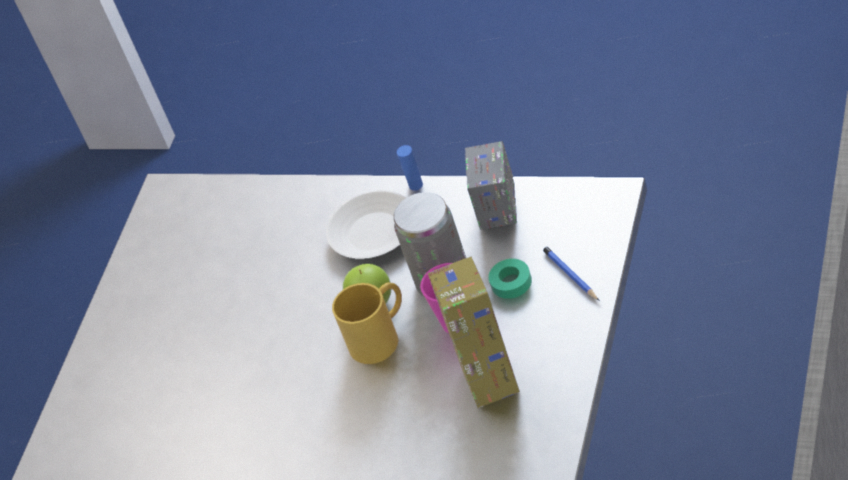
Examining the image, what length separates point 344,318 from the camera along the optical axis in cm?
293.4

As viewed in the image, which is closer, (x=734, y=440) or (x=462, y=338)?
(x=462, y=338)

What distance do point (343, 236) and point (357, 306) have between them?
0.200 metres

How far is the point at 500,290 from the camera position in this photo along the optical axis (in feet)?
9.648

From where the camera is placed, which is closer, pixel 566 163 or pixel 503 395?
pixel 503 395

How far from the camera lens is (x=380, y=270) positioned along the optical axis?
117.00 inches

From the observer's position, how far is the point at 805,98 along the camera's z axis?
4.091 metres

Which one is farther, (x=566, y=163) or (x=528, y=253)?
(x=566, y=163)

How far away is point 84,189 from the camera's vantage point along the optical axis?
443.5 cm

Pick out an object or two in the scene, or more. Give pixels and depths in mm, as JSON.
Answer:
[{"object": "jar", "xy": [426, 234], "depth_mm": 2876}, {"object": "cylinder", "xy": [410, 168], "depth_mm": 3117}]

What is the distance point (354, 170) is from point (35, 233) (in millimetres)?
730

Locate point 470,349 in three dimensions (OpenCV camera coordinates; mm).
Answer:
(64, 151, 2734)

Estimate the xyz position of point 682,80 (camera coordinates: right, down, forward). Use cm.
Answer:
(55.1, -34.0, 421.5)

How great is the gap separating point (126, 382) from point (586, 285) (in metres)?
0.717

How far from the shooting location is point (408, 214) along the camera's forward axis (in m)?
2.900

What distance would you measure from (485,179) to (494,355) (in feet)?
1.145

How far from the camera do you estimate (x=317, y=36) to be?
4.606 meters

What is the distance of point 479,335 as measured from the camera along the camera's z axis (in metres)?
2.721
